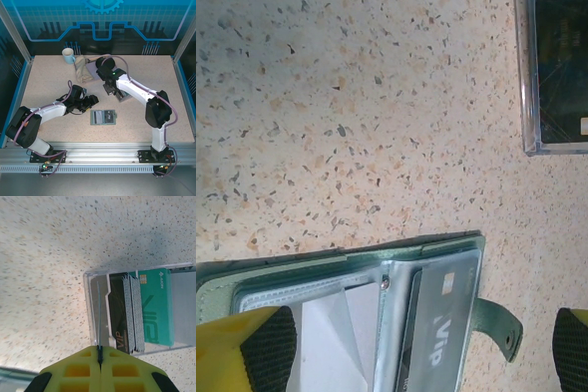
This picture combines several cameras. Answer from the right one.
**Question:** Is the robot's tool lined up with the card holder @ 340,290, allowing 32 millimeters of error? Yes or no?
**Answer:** no

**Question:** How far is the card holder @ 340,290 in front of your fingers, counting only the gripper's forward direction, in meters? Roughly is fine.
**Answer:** 0.05 meters

